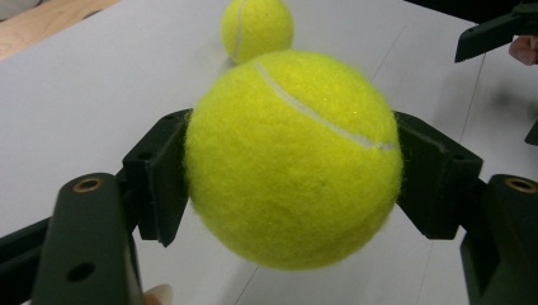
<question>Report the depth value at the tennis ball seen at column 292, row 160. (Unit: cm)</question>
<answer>approximately 7.1 centimetres</answer>
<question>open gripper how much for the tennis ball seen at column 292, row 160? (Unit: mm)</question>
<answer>approximately 65 millimetres</answer>
